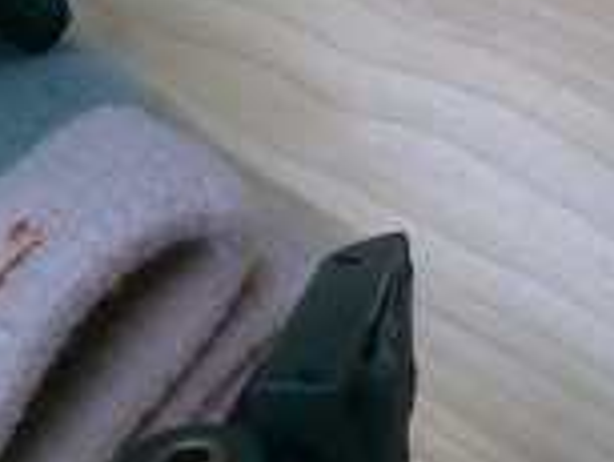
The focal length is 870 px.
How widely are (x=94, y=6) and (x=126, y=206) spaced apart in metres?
0.119

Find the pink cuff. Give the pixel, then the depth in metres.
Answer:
(42, 343), 0.137 metres

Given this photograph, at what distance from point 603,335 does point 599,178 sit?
35 millimetres

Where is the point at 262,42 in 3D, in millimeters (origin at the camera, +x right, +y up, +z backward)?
(-10, 46, -221)

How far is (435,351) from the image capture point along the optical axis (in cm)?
16.3

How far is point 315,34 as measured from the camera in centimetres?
21.7

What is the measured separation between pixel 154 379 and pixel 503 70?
0.100 metres

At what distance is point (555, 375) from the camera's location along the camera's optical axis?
0.153 metres

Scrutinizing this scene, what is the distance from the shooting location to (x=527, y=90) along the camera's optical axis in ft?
0.615

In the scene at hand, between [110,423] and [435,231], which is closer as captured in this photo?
[110,423]

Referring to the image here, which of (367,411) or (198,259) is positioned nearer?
(367,411)

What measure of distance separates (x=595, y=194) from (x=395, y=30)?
68 millimetres

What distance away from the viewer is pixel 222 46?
0.225 m

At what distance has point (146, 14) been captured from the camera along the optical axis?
24.0cm

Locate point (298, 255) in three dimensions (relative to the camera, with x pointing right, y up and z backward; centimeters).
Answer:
(-0.1, -0.5, -18.0)

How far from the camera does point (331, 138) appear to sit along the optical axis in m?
0.199

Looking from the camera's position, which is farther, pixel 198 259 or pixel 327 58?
pixel 327 58

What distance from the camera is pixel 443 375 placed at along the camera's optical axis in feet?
0.524
